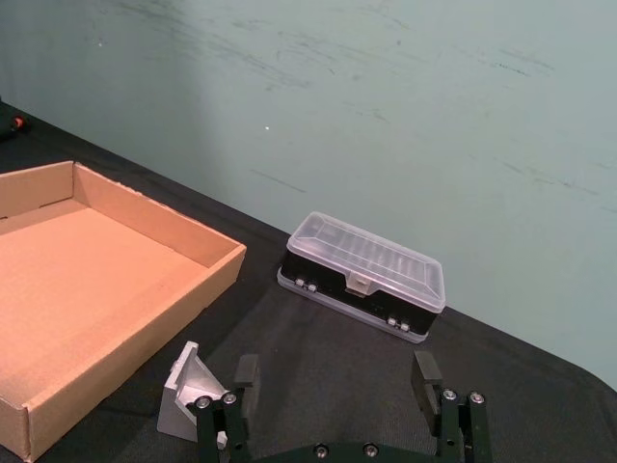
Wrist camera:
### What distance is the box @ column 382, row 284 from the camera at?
Its depth is about 34.3 cm.

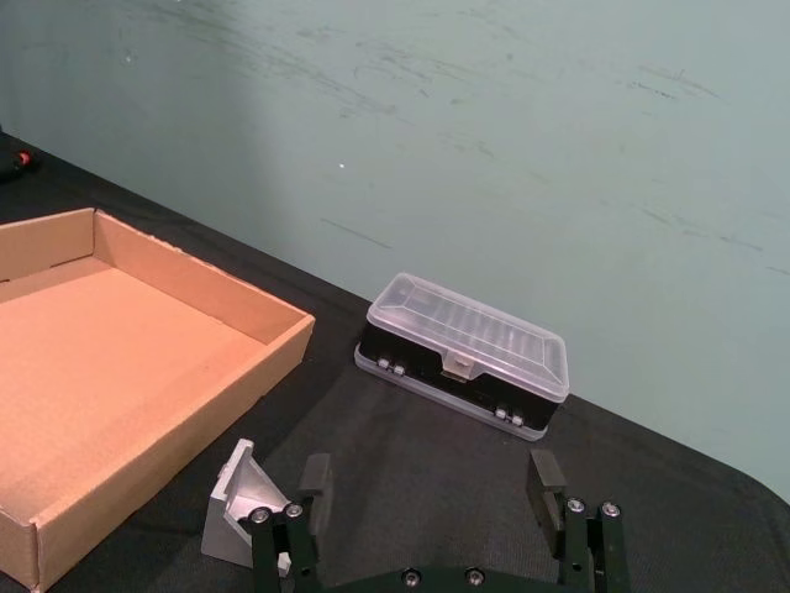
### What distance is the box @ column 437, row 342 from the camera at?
Its depth is about 34.8 cm.

